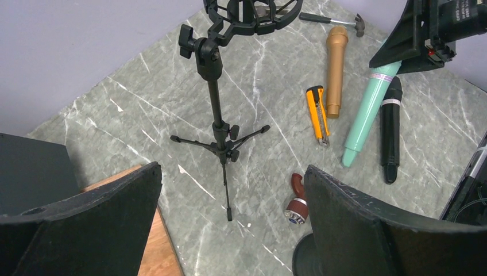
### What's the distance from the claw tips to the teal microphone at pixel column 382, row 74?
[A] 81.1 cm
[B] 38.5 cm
B

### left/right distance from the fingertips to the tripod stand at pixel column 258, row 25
1.8 cm to the right

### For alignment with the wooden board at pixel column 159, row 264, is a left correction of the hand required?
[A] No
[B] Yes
B

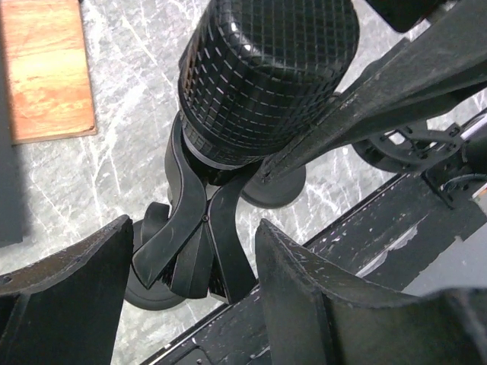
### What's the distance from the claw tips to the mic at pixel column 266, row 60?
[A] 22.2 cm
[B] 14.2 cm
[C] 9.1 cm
C

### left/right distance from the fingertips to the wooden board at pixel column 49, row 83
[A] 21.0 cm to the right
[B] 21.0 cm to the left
B

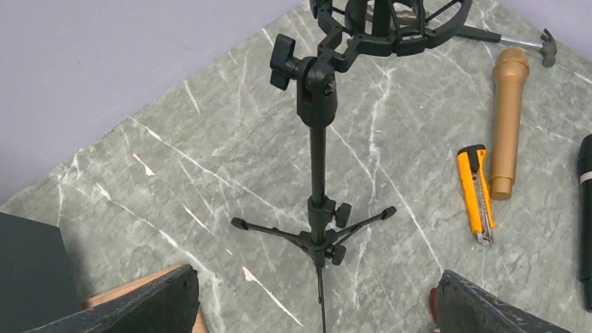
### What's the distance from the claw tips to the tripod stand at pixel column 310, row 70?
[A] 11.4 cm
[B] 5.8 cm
A

